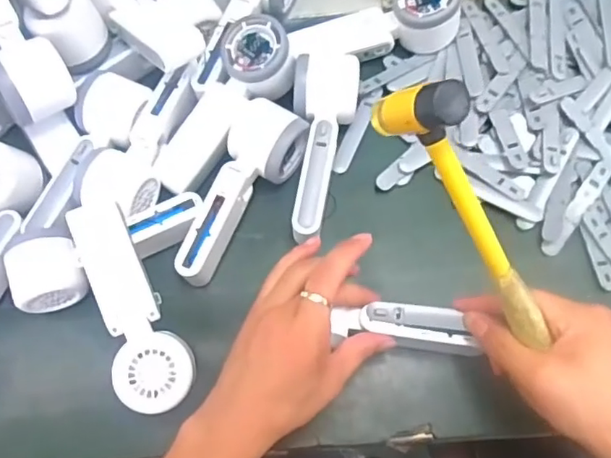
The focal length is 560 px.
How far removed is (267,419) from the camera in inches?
14.47

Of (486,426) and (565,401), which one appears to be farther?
(486,426)

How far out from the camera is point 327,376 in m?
0.381

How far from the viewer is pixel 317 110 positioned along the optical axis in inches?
19.53

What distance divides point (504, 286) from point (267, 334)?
0.153 meters

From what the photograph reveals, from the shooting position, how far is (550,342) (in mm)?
361

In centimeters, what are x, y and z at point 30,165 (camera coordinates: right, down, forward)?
(-23.8, -5.4, 47.5)

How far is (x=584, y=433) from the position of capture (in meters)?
0.344

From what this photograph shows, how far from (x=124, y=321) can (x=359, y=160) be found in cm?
24.9

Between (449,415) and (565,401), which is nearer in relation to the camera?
(565,401)

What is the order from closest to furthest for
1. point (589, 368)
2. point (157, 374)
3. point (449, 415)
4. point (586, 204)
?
point (589, 368)
point (157, 374)
point (449, 415)
point (586, 204)

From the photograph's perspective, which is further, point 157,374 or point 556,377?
point 157,374

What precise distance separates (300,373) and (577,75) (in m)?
0.366

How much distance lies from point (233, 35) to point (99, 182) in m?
0.169

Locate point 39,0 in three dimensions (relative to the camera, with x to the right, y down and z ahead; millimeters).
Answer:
(-208, -177, 437)

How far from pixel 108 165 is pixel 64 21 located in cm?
12.1

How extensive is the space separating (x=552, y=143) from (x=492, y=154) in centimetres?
4.7

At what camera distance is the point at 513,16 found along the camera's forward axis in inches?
21.66

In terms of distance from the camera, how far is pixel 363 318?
0.420m

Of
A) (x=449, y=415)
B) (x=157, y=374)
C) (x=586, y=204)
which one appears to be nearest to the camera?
(x=157, y=374)

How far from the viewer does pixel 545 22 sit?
0.544 metres

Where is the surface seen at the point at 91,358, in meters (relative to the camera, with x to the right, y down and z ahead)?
(-0.205, 0.125, 0.516)

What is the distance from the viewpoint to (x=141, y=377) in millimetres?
391
